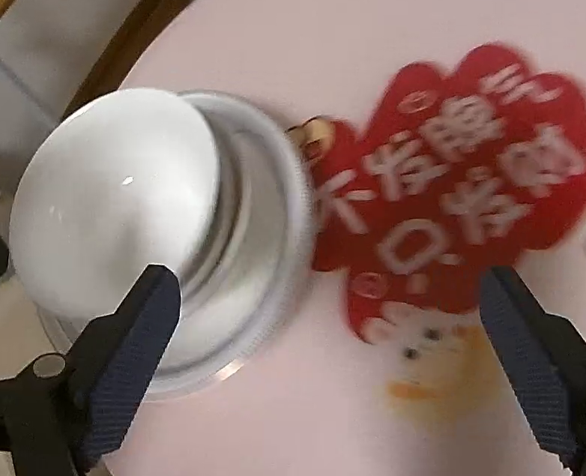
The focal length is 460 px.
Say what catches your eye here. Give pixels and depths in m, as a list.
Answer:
- table [485,14]: 0.303 m

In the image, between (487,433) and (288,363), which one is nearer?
(487,433)

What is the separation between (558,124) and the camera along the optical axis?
255mm

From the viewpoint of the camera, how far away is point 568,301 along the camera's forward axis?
8.69 inches

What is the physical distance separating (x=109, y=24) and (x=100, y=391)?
5.832 feet

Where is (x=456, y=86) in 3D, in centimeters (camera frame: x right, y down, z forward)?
(11.2, -10.1, 28.9)

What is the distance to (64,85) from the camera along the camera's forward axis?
1.478m

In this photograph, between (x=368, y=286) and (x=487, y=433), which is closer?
(x=487, y=433)

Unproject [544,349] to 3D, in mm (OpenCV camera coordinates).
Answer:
(48, 24, 80)

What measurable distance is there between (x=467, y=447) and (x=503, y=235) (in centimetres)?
12.1

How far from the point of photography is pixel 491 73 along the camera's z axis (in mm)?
284

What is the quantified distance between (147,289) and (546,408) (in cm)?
9.4

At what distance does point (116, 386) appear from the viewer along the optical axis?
0.303 feet

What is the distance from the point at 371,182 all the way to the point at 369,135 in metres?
0.036

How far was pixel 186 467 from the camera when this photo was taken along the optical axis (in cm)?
25.8

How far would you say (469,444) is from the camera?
21.5 cm

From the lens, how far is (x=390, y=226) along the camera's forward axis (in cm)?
27.1

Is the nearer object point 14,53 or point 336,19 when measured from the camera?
point 336,19
